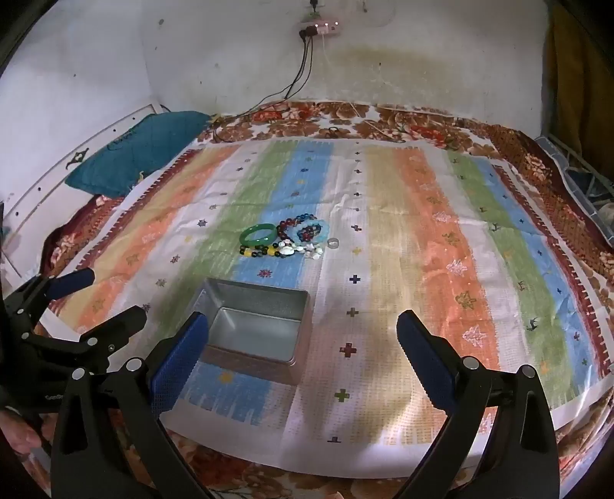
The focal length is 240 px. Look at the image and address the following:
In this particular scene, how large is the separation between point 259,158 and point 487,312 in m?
0.707

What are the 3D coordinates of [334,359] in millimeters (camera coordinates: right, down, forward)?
(33, 130, 262)

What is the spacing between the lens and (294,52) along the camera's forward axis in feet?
2.511

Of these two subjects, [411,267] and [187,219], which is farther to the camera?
[187,219]

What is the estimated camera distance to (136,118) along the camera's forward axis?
2.825 ft

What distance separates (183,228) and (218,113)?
0.879 meters

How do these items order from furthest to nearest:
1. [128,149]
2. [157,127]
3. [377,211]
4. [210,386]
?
[157,127] > [128,149] > [377,211] > [210,386]

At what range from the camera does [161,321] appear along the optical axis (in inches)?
12.17

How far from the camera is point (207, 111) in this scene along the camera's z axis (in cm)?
101.8

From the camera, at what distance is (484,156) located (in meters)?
0.658

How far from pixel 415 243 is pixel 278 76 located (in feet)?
3.175

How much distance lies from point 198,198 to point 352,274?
44.4 centimetres

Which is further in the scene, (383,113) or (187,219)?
(383,113)

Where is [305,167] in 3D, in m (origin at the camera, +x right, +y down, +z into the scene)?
(-0.003, -0.228, 0.621)

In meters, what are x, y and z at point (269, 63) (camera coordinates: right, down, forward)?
(-0.170, -0.856, 0.814)

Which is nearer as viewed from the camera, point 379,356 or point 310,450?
point 310,450

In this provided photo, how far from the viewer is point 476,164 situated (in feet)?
2.029

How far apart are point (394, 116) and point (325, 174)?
0.516m

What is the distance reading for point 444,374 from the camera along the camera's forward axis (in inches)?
2.52

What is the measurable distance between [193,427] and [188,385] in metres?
0.058

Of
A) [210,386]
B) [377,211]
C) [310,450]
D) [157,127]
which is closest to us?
[310,450]

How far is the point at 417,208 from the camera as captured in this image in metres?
0.466

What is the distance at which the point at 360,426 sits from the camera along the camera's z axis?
0.194 metres
